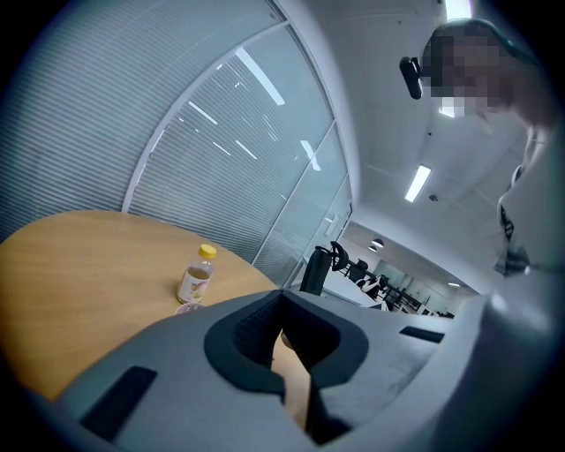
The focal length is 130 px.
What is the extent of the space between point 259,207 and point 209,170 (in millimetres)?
504

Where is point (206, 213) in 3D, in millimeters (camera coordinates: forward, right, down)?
(791, -485, -89)

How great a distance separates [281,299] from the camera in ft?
0.323

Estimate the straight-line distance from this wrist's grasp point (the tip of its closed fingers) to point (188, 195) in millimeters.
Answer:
810

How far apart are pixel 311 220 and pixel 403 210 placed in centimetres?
339.1

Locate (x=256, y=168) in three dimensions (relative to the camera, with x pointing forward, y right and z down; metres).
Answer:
(0.912, -0.182, -0.427)

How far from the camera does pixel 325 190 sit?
1820mm

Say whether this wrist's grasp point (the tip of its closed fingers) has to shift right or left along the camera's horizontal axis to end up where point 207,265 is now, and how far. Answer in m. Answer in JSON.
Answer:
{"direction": "left", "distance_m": 0.190}

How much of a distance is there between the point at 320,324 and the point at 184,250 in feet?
2.077

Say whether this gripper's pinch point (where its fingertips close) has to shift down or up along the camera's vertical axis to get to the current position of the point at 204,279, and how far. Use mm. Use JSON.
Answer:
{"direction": "down", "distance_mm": 77}

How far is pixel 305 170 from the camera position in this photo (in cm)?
132.0

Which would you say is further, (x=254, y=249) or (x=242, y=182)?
(x=254, y=249)

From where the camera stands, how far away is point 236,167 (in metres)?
0.801

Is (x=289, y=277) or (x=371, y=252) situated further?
(x=371, y=252)

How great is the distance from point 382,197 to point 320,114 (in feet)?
11.616

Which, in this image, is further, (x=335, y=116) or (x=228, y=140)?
(x=335, y=116)

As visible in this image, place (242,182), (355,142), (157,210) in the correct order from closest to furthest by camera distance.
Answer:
(157,210) → (242,182) → (355,142)

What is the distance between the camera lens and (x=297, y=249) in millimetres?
1982

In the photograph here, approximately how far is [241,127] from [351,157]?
6.586 ft

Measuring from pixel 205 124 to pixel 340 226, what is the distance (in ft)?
11.413

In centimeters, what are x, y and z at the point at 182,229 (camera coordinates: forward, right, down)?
(65.6, -56.3, 1.7)

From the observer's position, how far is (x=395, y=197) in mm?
3149

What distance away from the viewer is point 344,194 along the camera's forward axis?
253.6 centimetres

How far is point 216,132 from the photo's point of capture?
0.615 metres

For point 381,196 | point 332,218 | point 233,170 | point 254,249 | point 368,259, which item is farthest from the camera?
point 368,259

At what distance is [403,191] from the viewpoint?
2755mm

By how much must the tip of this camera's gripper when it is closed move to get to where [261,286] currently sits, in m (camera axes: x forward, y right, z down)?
(0.493, -0.102, 0.232)
